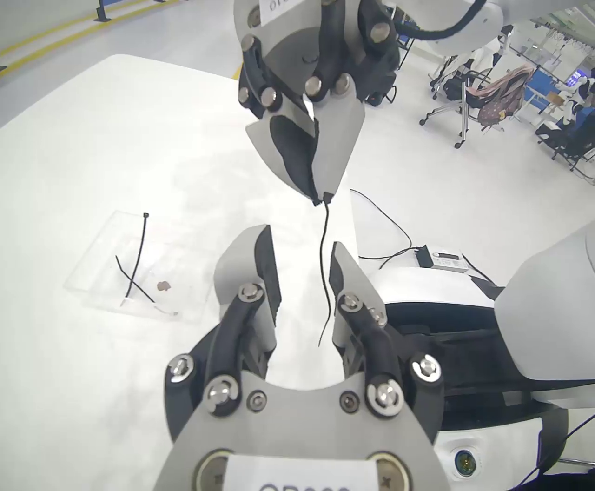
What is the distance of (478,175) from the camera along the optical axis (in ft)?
6.238

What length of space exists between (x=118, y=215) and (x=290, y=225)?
22.9 centimetres

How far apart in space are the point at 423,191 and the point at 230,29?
297.3cm

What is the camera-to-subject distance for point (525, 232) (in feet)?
5.320

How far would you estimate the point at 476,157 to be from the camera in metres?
2.092

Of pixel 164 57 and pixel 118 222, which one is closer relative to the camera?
pixel 118 222

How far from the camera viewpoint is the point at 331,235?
1.146 ft

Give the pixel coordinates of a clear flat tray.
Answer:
[93,265]

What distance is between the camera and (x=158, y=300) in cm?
23.3

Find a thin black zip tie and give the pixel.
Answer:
(321, 262)

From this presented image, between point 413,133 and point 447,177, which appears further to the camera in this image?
point 413,133

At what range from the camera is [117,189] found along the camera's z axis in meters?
0.294

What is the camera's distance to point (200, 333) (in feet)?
0.742

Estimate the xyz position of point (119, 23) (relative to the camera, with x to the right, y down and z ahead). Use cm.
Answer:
(-185.2, -225.6, 200.1)

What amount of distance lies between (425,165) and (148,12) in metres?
3.559

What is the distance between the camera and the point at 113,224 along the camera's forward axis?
10.47 inches

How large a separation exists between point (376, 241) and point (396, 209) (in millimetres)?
336

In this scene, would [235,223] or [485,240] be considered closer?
[235,223]

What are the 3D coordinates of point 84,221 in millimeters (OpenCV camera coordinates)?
(-266, -30, 258)
